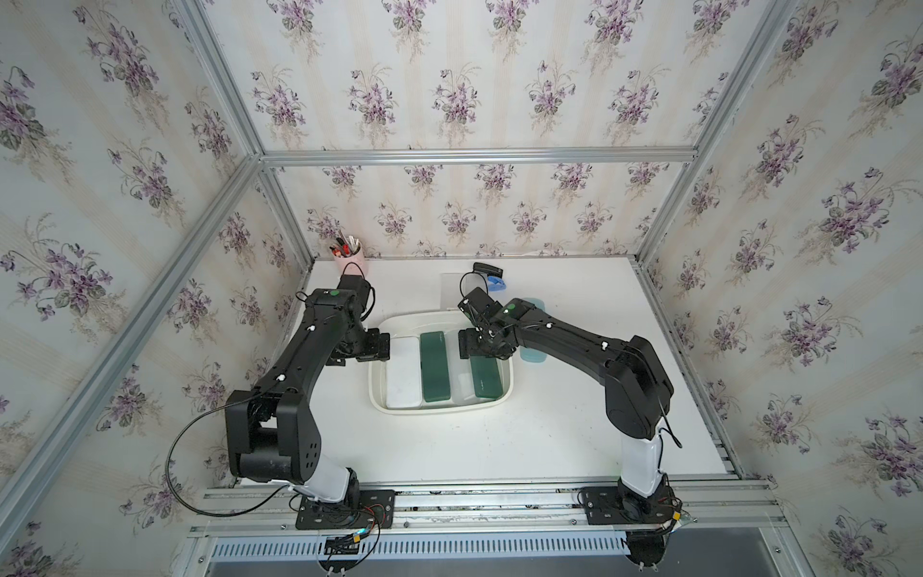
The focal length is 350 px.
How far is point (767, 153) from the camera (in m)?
0.785
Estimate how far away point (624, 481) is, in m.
0.652
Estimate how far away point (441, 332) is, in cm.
100.8
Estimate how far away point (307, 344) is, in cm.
51.6
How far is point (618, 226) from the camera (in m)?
1.188
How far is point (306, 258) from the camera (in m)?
1.223
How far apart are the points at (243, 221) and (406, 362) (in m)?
0.566
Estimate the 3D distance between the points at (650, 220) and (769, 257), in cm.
41.8
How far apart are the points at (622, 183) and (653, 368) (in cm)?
74.2
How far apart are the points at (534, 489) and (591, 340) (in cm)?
44.0
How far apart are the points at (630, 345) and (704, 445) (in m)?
0.562
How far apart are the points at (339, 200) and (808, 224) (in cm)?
114.4
